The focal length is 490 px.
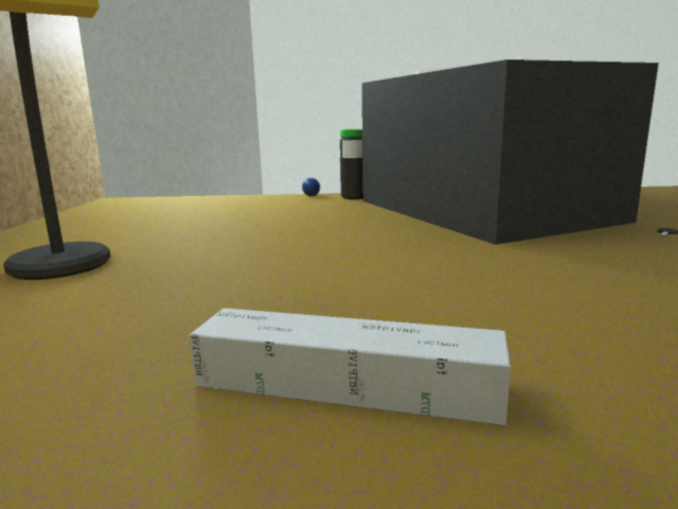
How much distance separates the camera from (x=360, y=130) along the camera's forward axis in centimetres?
94.1

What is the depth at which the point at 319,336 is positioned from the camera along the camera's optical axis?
0.958ft

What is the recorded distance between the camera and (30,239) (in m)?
0.723

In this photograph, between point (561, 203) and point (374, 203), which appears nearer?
point (561, 203)

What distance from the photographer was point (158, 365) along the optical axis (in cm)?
33.9

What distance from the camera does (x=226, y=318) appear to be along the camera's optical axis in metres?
0.322

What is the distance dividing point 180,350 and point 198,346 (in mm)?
68

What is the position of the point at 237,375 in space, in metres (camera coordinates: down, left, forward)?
(0.074, 0.062, 0.299)

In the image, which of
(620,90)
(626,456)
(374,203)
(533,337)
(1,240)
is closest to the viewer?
(626,456)

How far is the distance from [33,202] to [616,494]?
94.6 centimetres

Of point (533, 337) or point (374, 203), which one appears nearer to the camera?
point (533, 337)

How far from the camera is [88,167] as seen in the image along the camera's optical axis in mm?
1038

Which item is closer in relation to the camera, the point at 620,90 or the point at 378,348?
the point at 378,348

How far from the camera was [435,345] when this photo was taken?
0.277 metres

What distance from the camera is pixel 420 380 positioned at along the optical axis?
268 millimetres

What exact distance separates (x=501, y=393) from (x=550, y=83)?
18.48 inches

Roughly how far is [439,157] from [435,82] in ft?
0.343

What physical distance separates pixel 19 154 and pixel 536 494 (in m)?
0.921

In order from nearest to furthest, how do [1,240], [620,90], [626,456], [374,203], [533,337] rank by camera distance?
[626,456]
[533,337]
[620,90]
[1,240]
[374,203]

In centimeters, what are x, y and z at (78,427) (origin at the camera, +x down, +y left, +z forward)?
(9.7, 14.5, 27.2)

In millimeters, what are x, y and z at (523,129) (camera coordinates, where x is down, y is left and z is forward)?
(-151, -225, 594)

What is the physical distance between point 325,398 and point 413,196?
542mm

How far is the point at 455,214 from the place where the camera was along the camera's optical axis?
68.9cm
